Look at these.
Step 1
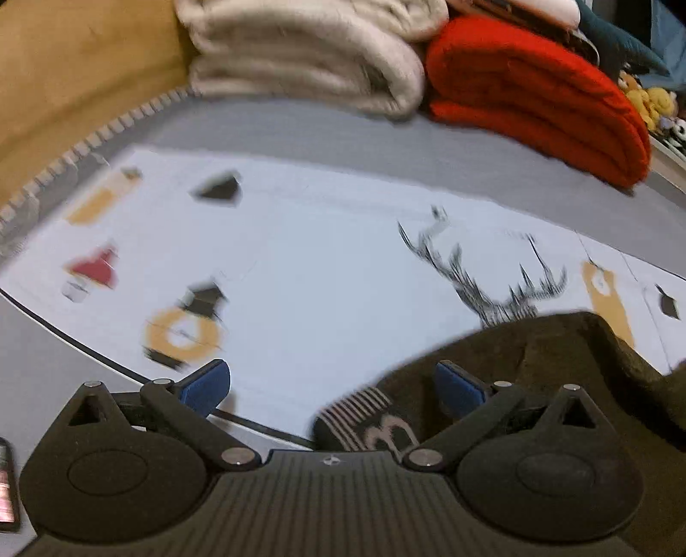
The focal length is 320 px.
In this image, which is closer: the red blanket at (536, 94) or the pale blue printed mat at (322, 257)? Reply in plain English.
Of the red blanket at (536, 94) and the pale blue printed mat at (322, 257), the lower depth value goes to the pale blue printed mat.

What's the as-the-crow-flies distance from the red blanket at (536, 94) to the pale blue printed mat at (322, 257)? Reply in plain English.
The direct distance between the red blanket at (536, 94) and the pale blue printed mat at (322, 257) works out to 22.1 inches.

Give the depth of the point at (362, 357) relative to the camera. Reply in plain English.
The photo places the point at (362, 357) at a depth of 7.8 inches.

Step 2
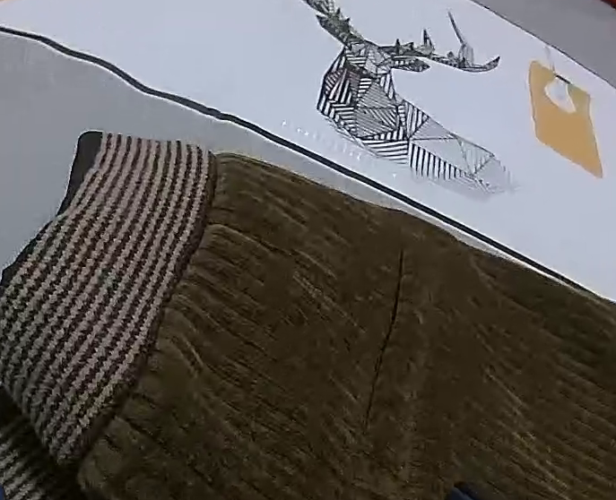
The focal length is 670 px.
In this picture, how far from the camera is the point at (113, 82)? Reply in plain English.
From where the picture was taken, the point at (113, 82) is about 12.2 inches away.

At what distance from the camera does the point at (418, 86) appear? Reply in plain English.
The depth of the point at (418, 86) is 16.2 inches.

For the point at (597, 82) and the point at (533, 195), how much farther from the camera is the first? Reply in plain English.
Behind the point at (533, 195), at a greater camera distance, sits the point at (597, 82), by 6.8 inches.

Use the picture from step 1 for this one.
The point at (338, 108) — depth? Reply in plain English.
From the look of it, the point at (338, 108) is 22.0 inches from the camera.

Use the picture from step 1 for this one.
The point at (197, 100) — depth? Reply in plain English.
The scene depth at the point at (197, 100) is 23.8 inches.

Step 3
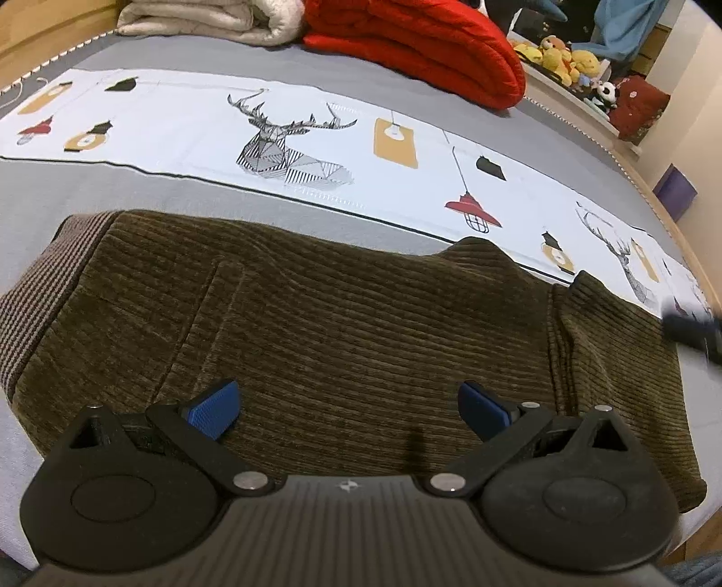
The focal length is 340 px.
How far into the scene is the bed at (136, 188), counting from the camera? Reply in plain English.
The bed at (136, 188) lies at roughly 10.0 inches from the camera.

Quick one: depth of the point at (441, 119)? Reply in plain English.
The scene depth at the point at (441, 119) is 21.6 inches.

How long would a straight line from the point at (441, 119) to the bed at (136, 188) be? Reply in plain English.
Straight-line distance, the point at (441, 119) to the bed at (136, 188): 20.8 inches.

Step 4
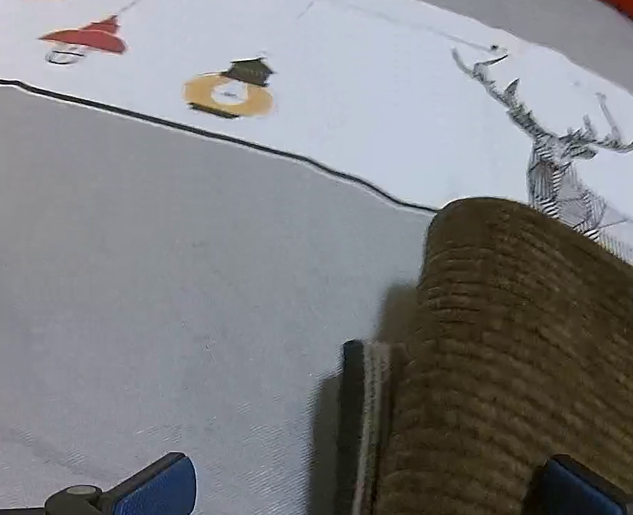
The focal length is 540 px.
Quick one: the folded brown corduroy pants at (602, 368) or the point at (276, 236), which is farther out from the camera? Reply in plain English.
Of the pair the point at (276, 236) and the folded brown corduroy pants at (602, 368), the one farther out is the point at (276, 236).

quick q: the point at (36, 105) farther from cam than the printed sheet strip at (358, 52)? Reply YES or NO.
NO

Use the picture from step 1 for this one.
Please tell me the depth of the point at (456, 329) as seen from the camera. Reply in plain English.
Measured from the camera, the point at (456, 329) is 8.5 inches away.

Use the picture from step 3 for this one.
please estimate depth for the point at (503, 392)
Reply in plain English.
The point at (503, 392) lies at roughly 8.9 inches from the camera.

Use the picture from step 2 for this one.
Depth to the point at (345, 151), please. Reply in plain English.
The z-distance from the camera to the point at (345, 151) is 13.3 inches.

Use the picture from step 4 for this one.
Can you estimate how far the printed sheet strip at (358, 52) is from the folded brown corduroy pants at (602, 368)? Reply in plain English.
The printed sheet strip at (358, 52) lies at a distance from the folded brown corduroy pants at (602, 368) of about 12.4 inches.

